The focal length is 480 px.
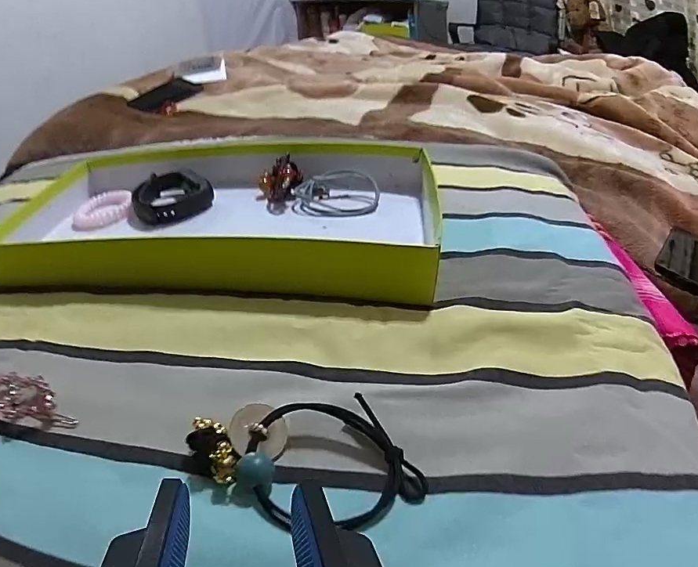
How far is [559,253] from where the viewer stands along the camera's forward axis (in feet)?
0.928

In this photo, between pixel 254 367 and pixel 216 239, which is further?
pixel 216 239

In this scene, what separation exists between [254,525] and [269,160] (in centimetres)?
28.1

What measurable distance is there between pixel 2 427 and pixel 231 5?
2367 millimetres

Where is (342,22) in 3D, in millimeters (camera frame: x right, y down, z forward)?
(47, -1492, 2472)

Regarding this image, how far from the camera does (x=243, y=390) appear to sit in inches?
7.37

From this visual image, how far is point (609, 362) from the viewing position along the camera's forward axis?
203mm

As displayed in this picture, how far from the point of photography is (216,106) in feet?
2.814

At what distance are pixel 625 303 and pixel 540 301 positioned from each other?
0.058 m

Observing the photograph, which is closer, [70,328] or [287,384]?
[287,384]

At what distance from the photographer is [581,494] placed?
0.148 m

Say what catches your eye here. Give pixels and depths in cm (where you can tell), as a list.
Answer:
- dark phone [688, 261]
- pink coil [103, 211]: 34.3 cm
- black band [171, 197]
- brown blanket [632, 146]
- lime-green tray [209, 260]: 23.4 cm
- teal bead [256, 471]: 14.7 cm

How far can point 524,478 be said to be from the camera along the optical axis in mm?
154

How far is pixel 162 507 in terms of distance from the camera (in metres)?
0.090

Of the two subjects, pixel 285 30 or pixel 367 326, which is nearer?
pixel 367 326

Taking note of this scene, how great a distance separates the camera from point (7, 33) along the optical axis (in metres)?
1.159

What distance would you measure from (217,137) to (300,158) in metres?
0.367

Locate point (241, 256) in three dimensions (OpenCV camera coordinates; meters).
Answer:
(-0.051, -0.014, 0.231)
